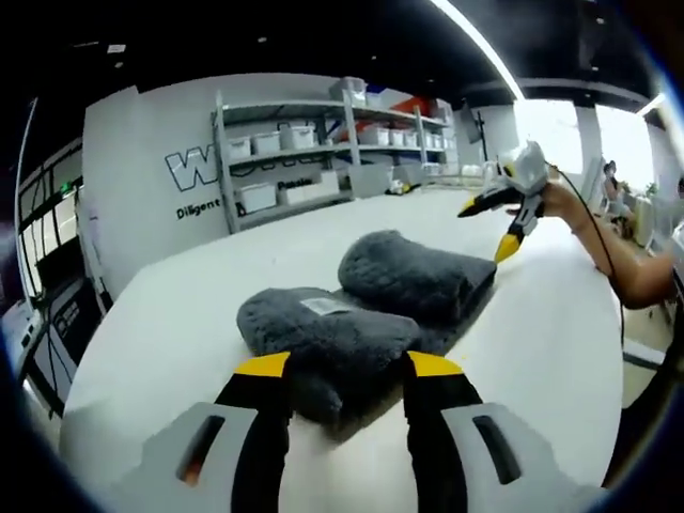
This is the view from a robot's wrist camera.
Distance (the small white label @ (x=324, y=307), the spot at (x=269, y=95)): 3.159 m
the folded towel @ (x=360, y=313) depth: 0.197 m
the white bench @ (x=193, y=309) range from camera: 0.319 m
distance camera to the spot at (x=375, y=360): 0.143 m
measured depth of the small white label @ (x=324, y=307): 0.201 m
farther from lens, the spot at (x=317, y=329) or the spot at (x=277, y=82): the spot at (x=277, y=82)
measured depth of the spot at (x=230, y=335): 0.249 m
